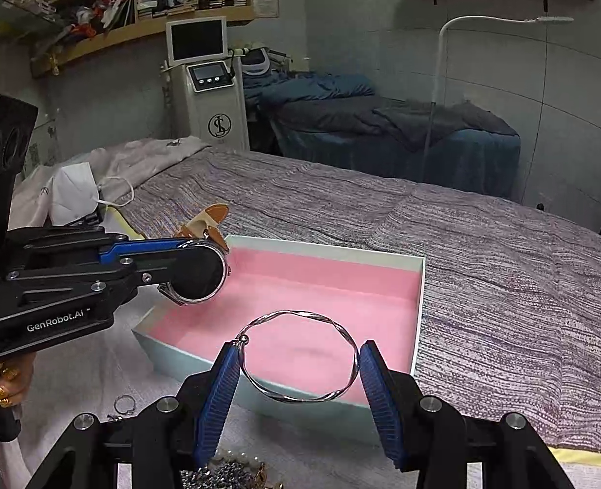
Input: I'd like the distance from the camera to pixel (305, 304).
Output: 0.274 metres.
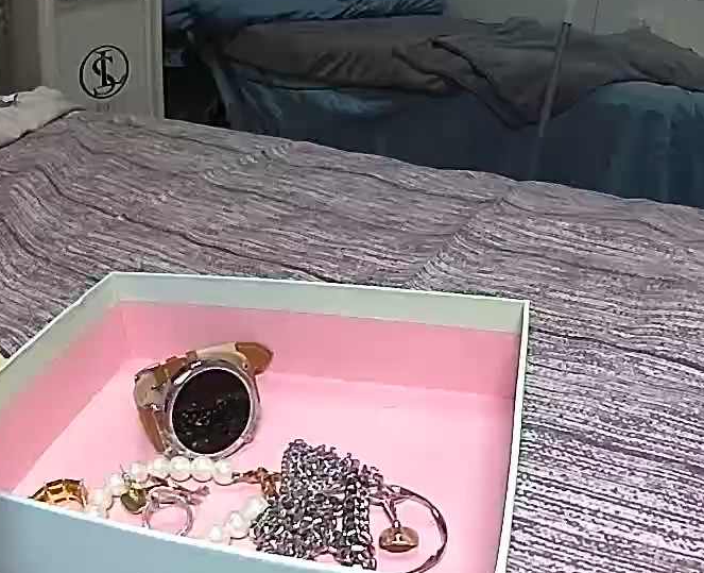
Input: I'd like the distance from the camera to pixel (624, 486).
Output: 0.219 metres.
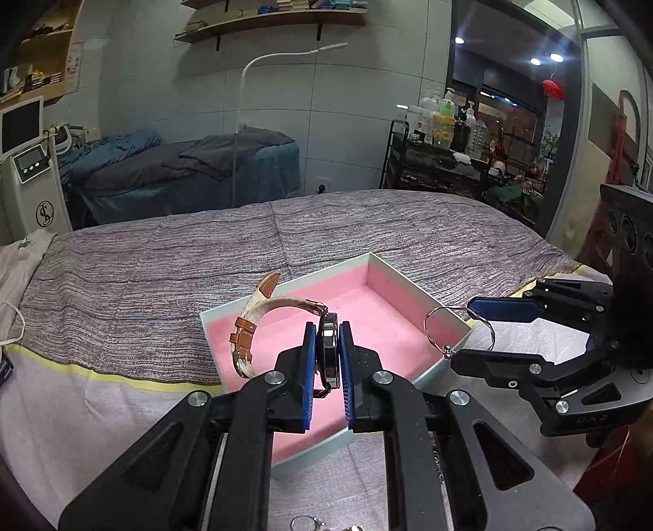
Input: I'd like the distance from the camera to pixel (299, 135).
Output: 1.343 metres.
